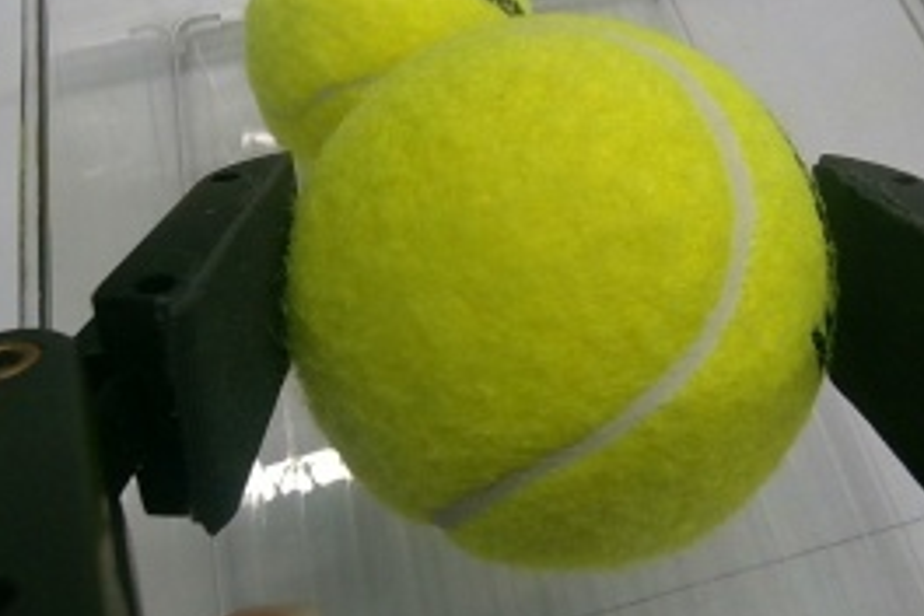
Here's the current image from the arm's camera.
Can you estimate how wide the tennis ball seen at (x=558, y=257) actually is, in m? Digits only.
0.064
